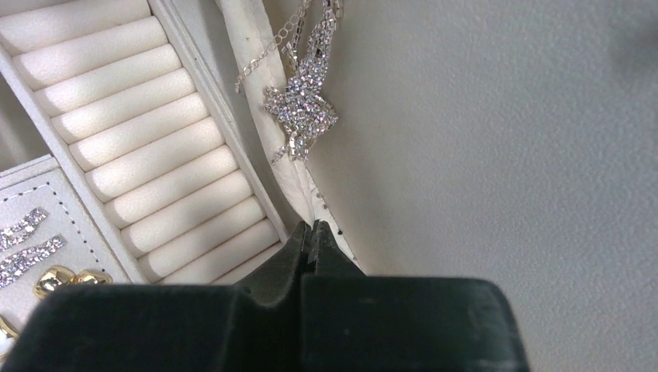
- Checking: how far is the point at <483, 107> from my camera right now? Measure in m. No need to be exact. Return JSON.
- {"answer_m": 0.09}
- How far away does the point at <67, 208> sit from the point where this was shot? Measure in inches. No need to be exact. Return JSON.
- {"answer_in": 5}
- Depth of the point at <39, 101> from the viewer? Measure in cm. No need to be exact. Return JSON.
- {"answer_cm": 13}
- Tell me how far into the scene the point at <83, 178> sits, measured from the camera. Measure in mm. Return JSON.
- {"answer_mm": 135}
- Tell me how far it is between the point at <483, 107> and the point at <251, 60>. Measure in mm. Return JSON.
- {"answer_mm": 85}
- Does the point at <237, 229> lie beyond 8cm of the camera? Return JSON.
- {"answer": true}
